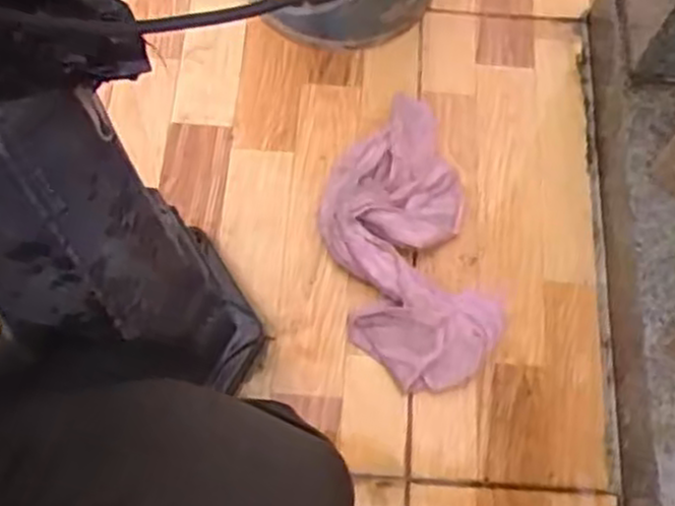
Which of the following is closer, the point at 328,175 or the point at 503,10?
the point at 328,175

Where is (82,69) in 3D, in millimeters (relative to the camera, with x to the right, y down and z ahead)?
(-112, -81, 352)

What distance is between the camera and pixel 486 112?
0.981m

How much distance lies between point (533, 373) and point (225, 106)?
0.482 meters

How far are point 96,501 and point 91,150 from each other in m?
0.245

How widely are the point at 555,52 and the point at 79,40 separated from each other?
0.795m

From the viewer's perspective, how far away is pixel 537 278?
90.1 cm

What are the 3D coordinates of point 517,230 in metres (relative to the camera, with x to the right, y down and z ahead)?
(0.211, -0.027, 0.928)

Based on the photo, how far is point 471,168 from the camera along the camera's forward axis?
37.64 inches

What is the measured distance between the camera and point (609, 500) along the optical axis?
2.653ft

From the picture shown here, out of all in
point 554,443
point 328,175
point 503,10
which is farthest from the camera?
point 503,10

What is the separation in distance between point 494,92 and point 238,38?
13.04 inches

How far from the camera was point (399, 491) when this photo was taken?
80.6 centimetres

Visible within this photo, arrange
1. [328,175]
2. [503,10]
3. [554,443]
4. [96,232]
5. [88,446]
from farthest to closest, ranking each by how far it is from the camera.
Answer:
[503,10], [328,175], [554,443], [88,446], [96,232]

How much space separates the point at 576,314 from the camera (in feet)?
2.890

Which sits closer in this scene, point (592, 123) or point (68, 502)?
point (68, 502)

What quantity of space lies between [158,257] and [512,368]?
1.401 feet

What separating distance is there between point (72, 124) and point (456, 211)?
57.0 centimetres

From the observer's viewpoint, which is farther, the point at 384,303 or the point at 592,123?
the point at 592,123

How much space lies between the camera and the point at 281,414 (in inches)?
25.39

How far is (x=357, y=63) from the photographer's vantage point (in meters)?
1.003

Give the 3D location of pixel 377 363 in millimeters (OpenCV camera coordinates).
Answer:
(43, 117, 848)

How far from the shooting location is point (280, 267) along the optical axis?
89.7 cm
